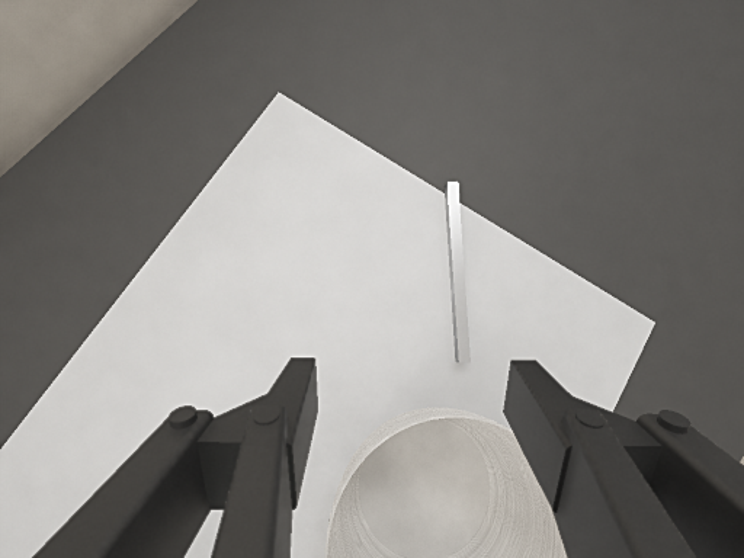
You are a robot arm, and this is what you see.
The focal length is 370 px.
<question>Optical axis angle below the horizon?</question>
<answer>approximately 80°</answer>
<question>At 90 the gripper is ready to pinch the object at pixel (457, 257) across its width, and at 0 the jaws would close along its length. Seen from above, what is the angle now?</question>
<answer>approximately 88°</answer>
